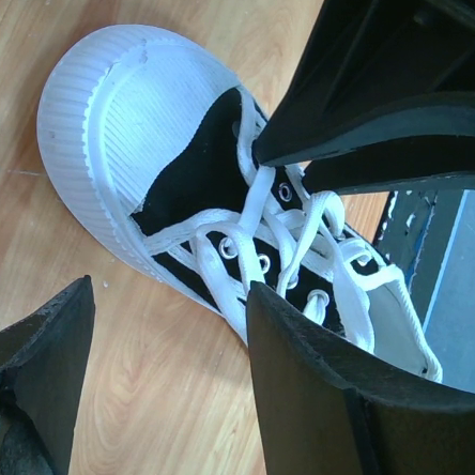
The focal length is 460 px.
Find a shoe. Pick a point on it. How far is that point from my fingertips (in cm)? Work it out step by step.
Where the fingertips would meet: pixel (169, 289), depth: about 14.9 cm
Shoe: pixel (151, 120), depth: about 16.8 cm
Forward = object depth - fingertip depth = 16.8 - 14.9 = 1.9 cm
Right of the fingertips: about -0.7 cm
Down from the fingertips: about -5.9 cm
Straight-line distance = sqrt(forward^2 + right^2 + down^2) = sqrt(1.9^2 + (-0.7)^2 + (-5.9)^2) = 6.2 cm
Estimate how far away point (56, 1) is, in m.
0.18
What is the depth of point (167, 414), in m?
0.25
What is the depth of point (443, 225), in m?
0.43
